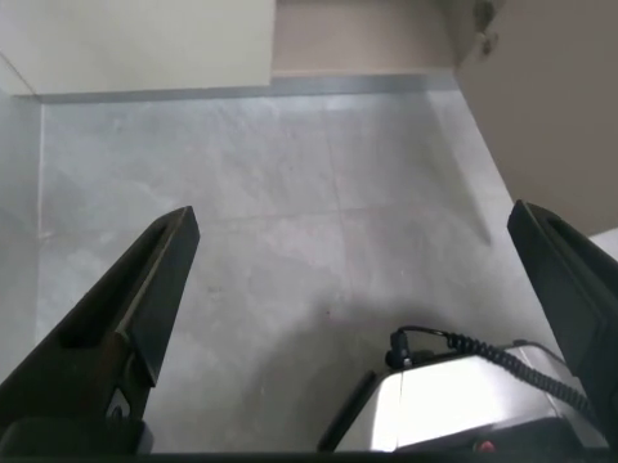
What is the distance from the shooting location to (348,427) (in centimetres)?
54.4

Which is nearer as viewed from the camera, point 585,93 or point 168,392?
point 585,93

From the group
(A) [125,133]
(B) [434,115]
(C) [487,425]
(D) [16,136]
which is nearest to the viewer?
(C) [487,425]

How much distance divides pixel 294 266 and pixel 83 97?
0.502 m

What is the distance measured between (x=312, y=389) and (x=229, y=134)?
509 millimetres

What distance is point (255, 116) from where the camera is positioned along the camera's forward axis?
867 mm

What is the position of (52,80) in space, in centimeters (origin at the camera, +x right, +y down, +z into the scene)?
(-39.9, -23.5, 66.7)

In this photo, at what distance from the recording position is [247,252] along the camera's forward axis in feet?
2.573

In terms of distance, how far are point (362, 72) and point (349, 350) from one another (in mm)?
507

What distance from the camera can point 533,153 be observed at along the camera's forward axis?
2.194 feet

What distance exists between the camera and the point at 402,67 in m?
0.782

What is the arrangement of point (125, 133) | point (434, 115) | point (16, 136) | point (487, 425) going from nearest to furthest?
point (487, 425)
point (16, 136)
point (125, 133)
point (434, 115)

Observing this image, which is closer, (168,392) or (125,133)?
(168,392)

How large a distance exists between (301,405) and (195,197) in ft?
1.385

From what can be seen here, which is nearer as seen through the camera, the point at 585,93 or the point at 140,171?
the point at 585,93

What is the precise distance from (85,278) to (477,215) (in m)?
0.753

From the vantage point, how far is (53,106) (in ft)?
2.610

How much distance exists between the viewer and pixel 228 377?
0.724 m

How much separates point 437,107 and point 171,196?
1.978ft

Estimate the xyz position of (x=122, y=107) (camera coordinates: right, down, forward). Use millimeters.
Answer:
(-357, -239, 823)

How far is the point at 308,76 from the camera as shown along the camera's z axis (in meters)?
0.767

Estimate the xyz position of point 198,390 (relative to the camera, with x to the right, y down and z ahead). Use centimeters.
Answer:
(-18.5, 26.8, 71.4)

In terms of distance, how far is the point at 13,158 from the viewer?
26.84 inches
